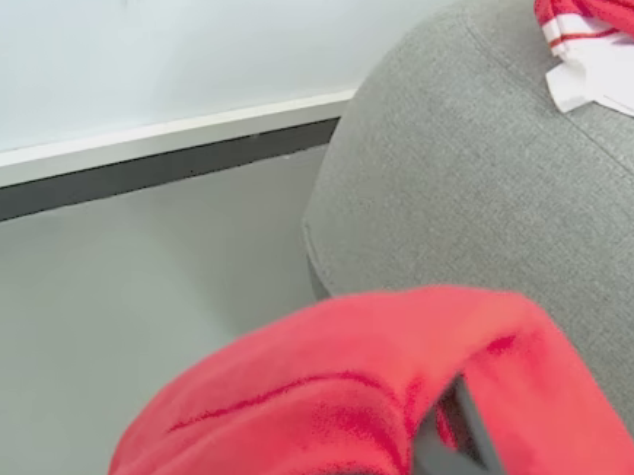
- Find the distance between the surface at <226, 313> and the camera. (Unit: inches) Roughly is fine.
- That's 25 in.
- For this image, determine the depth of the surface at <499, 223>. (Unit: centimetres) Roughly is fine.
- Close to 41 cm.
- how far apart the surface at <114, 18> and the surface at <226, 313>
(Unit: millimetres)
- It comes to 258 mm.
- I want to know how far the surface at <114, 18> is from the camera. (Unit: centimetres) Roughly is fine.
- 58 cm.
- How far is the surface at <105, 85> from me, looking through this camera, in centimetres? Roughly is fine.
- I'd say 62 cm.
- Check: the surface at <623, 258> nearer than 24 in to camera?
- Yes
